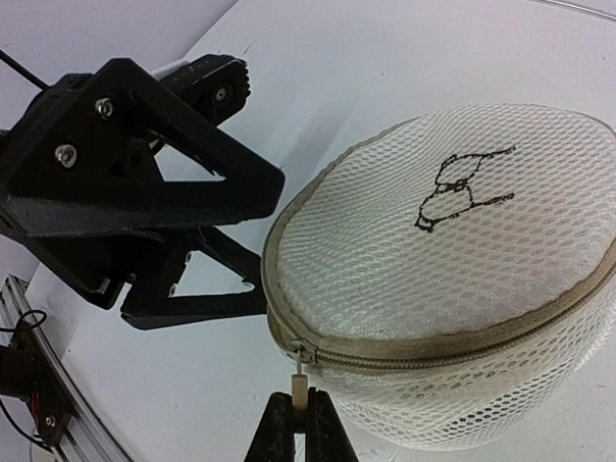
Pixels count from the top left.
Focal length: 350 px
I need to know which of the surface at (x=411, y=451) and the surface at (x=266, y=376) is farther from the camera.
That's the surface at (x=266, y=376).
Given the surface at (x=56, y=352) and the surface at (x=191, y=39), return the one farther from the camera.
I'd go with the surface at (x=191, y=39).
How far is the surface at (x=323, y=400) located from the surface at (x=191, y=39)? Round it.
It's about 67 cm.
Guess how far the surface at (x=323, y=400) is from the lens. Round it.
That's 9 cm.
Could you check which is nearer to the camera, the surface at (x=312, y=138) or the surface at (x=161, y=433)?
The nearer one is the surface at (x=161, y=433).
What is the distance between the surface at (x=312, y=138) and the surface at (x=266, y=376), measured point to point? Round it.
Around 23 cm.
